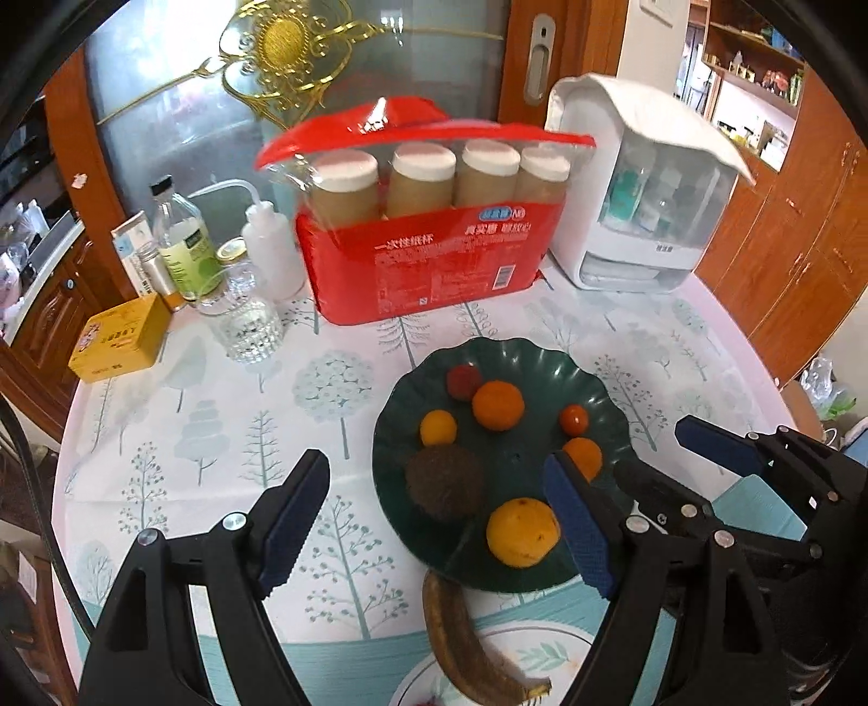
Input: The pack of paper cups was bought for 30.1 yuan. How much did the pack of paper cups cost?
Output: The pack of paper cups cost 30.1 yuan.
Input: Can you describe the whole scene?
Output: A table with a pale, tree-patterned cloth holds a plate of assorted round fruits, with a browned banana lying beside it. Behind them are a pack of paper cups, a white cabinet with a clear front, some bottles and a yellow box. Wooden cupboards and a frosted glass door with a gold ornament fill the background.
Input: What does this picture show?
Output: A black gripper is held over a dining table with a plate of round fruits, a banana and various household items.
Input: check: width of the object located at (445, 481) < 4 centimeters?
Output: nope
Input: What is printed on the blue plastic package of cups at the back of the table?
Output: The package of cups is red, not blue, and it has white Chinese text on it.
